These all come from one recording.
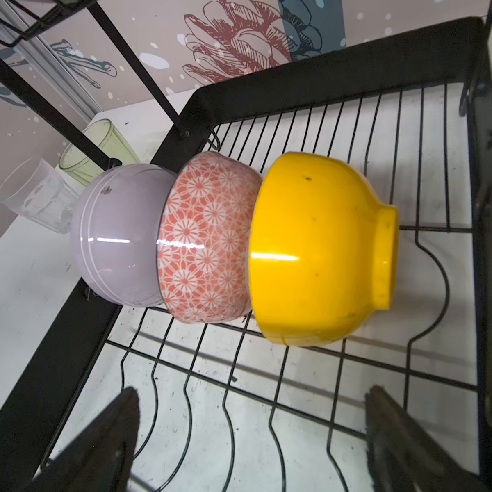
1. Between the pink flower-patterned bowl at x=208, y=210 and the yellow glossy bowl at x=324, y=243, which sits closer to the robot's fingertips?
the yellow glossy bowl
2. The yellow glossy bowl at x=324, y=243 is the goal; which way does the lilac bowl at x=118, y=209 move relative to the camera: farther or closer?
closer
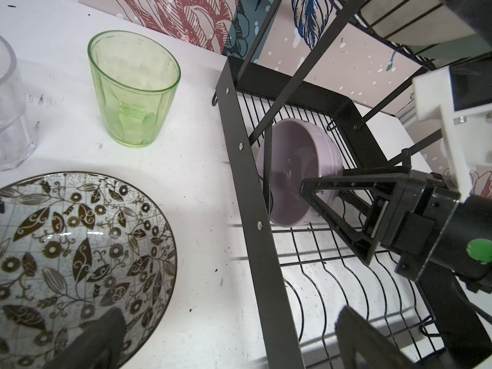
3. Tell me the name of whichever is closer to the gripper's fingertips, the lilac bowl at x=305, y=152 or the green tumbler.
the lilac bowl
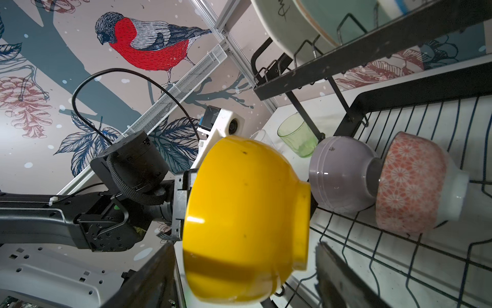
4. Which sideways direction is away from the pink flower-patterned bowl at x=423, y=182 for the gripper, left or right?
left
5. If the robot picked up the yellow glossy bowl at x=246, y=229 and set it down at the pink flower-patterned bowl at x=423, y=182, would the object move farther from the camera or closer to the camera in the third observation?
farther
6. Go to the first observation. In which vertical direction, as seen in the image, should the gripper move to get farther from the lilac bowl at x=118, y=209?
down
